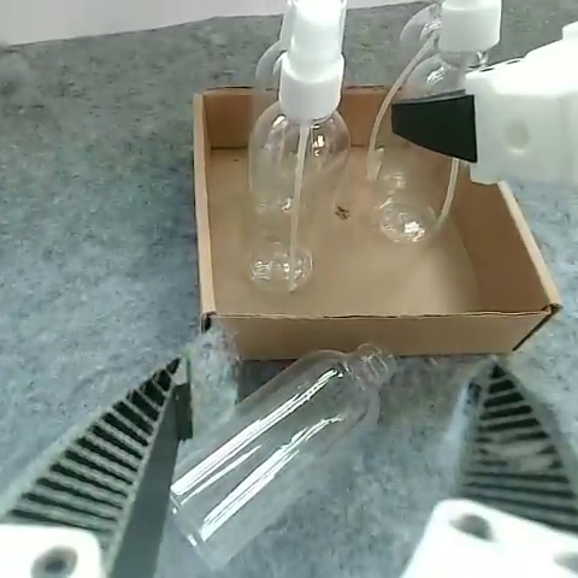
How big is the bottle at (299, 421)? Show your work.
Real span ≈ 12.0 cm
Edge pixels: (182, 533), (377, 349)
Apparent span = √((377 - 182)² + (533 - 349)²) = 268 px
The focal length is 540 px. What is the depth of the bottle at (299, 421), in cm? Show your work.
Depth = focal length × real span / apparent span = 540 × 12.0 / 268 = 24.2 cm
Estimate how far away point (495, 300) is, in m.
0.27
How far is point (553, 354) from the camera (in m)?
0.26
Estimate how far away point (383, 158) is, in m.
0.33
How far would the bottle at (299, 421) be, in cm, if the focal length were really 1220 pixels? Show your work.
Depth = focal length × real span / apparent span = 1220 × 12.0 / 268 = 54.6 cm
